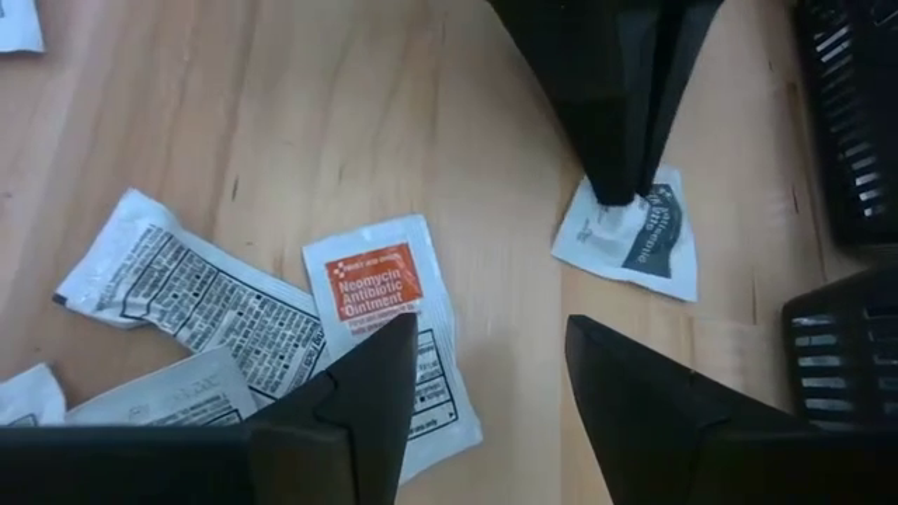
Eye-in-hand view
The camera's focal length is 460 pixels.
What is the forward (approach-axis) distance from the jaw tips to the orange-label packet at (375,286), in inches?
In the pointing direction, the distance still to close between the jaws and the orange-label packet at (375,286) is 0.4 inches.
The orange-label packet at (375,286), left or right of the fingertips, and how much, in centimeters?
The left-right offset of the orange-label packet at (375,286) with respect to the end effector is 2.9 centimeters left.
